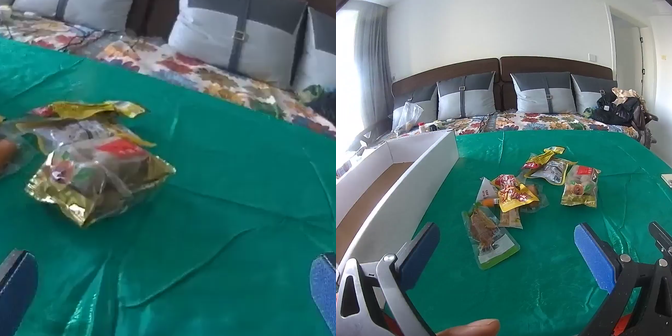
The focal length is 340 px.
Query: Estimate how far from the lens the gold packet at pixel column 101, row 179 is. I need it in inches. A rough figure will do. Write numbers in words.
Result: Eleven inches
Query: Ranking the point at column 290, row 310 and the point at column 301, row 145 by distance from the camera, which comes out farther?
Result: The point at column 301, row 145
Query: What's the camera's distance to the point at column 214, row 67 in inches? A rough figure will do. Write numbers in words.
Result: Fifty-three inches
Query: What is the distance between the camera and the point at column 257, row 187 in inches? A rough figure will do. Write numbers in words.
Result: Seventeen inches
Query: Using depth, how far is the point at column 178, row 75 from the gold packet at pixel column 101, row 179 in inches? A rough figure will do. Write numbers in words.
Result: Thirty-three inches
